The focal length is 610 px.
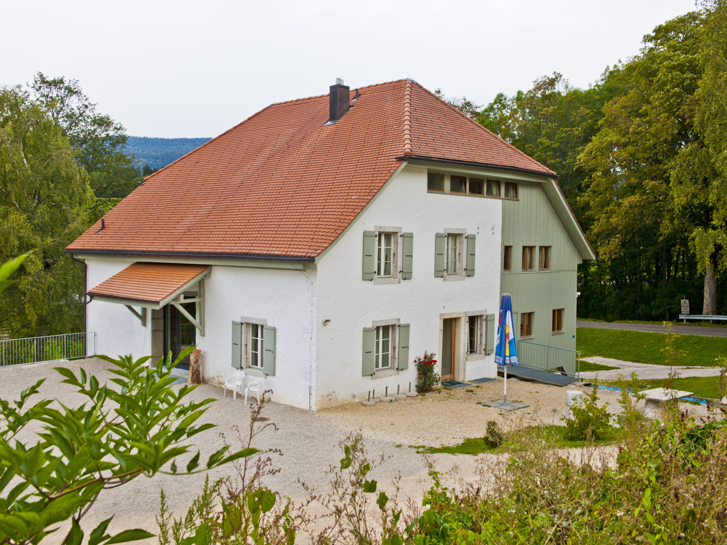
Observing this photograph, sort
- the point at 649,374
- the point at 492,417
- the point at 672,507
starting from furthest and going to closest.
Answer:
1. the point at 649,374
2. the point at 492,417
3. the point at 672,507

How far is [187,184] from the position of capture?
19343 mm

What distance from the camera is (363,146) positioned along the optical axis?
15.9 meters

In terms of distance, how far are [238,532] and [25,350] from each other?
1788 cm

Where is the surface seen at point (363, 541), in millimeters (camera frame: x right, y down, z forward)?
(-2, 1725, 3921)

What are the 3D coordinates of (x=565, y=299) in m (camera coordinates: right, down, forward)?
(6.96, 0.92, 21.32)

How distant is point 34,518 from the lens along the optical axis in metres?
1.55

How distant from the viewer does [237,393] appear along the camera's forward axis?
47.2 ft

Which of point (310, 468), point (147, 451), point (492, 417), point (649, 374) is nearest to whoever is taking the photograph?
point (147, 451)

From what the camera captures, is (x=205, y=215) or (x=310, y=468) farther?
(x=205, y=215)

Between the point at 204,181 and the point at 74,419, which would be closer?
the point at 74,419

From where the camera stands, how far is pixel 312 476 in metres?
9.20

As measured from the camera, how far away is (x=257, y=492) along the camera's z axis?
3199 mm

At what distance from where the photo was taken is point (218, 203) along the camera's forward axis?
16.9m

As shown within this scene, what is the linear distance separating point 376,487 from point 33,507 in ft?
14.0

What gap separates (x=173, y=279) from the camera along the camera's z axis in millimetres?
15146

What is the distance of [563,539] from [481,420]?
29.6 ft

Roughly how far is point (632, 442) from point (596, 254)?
1281 inches

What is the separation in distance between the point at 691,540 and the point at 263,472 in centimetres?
333

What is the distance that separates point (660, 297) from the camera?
37200 mm

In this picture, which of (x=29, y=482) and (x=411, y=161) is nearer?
(x=29, y=482)

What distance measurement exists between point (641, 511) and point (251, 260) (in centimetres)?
1129

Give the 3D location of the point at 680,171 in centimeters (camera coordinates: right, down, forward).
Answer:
(1424, -457, 2793)
